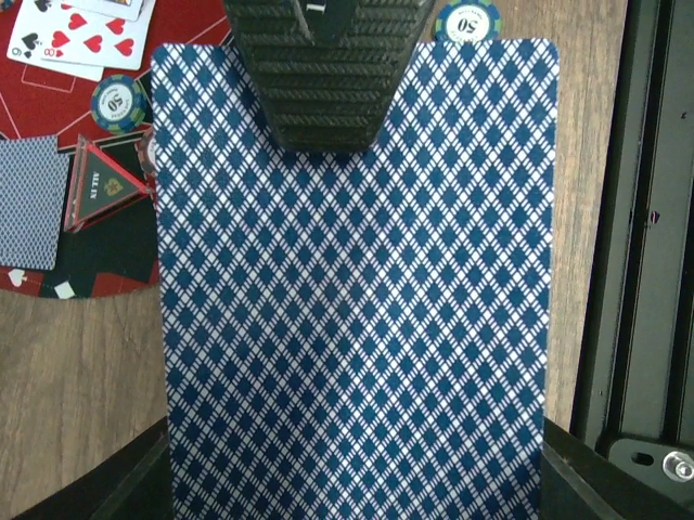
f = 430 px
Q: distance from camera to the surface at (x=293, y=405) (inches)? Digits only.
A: 2.7
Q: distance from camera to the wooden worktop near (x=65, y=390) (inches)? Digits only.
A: 11.7
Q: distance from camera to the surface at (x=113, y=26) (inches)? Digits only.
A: 12.1
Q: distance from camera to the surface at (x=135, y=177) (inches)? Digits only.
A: 11.5
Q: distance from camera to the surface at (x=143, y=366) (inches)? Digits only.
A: 11.4
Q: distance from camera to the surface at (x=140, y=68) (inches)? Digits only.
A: 12.0
